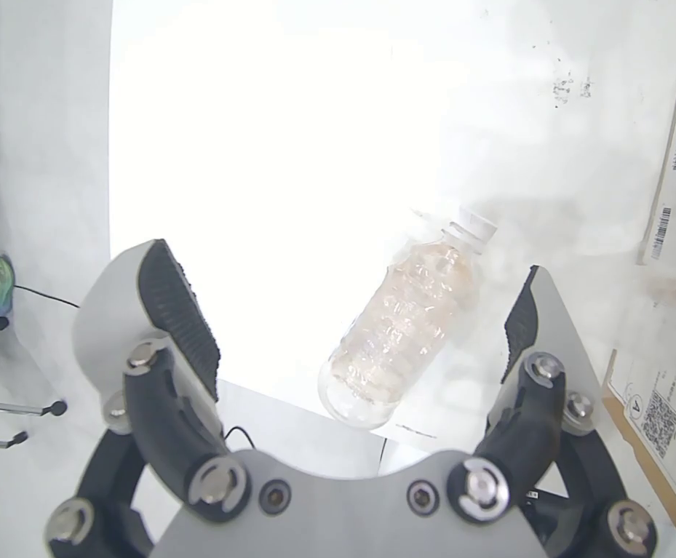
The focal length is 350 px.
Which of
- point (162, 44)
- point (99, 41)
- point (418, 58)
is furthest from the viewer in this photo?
point (99, 41)

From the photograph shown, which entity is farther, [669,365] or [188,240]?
[188,240]

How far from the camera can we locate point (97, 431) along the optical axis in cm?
146.8

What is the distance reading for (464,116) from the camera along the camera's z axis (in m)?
0.24

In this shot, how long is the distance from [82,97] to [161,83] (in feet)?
3.79

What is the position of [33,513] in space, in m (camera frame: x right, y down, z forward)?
(-1.586, 1.228, 1.802)

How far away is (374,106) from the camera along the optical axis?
0.845ft

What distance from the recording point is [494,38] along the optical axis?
21.9 cm

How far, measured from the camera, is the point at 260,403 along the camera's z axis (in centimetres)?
117.4

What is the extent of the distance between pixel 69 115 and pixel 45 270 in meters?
0.62

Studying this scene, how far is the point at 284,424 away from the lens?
1164 millimetres

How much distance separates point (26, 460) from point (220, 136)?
2.24m

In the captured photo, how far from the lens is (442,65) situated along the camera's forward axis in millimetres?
235

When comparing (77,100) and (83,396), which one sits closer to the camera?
(77,100)

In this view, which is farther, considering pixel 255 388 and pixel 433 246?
pixel 255 388

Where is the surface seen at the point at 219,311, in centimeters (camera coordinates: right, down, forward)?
(-11.9, 3.3, 35.8)

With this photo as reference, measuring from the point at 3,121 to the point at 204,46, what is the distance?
5.192 feet

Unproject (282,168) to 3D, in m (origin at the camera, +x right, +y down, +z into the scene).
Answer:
(-0.048, -0.095, 0.295)

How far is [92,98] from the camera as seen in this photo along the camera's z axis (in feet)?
3.65

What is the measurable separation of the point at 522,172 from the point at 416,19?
0.14 metres

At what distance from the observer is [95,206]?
1213mm

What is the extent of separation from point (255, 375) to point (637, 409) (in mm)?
311

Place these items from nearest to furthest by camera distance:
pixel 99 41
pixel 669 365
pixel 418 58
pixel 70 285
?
pixel 669 365, pixel 418 58, pixel 99 41, pixel 70 285
